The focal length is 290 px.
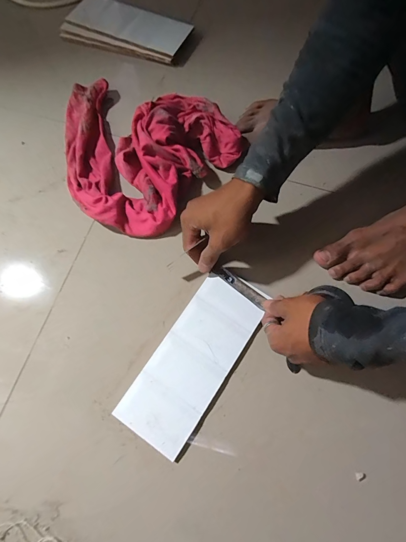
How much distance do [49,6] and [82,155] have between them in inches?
16.02

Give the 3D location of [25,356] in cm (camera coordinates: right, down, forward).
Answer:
(-24.5, 11.7, 40.2)

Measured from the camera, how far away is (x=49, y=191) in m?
0.49

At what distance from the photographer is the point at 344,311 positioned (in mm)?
301

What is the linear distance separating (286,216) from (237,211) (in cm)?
15.8

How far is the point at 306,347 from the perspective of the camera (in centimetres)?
32.6

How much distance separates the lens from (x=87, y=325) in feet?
1.39

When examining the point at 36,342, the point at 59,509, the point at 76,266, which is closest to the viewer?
the point at 59,509

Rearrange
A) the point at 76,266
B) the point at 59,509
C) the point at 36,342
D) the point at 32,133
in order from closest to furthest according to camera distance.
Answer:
the point at 59,509
the point at 36,342
the point at 76,266
the point at 32,133

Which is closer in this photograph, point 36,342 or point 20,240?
point 36,342

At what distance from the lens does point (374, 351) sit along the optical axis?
0.28 meters

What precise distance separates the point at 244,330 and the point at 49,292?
29.1cm

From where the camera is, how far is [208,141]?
48.4cm

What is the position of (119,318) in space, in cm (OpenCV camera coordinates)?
(-12.3, 7.0, 43.1)

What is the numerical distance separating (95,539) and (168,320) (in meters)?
0.26

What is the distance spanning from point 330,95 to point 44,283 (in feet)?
1.47

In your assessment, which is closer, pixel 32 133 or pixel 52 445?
pixel 52 445

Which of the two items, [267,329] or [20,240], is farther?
[20,240]

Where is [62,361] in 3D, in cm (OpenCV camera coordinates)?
(-19.3, 12.4, 40.0)

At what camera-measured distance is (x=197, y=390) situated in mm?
385

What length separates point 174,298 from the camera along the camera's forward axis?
437 millimetres

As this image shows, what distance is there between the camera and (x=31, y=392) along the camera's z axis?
38.5 centimetres

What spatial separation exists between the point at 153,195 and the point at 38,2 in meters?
0.54
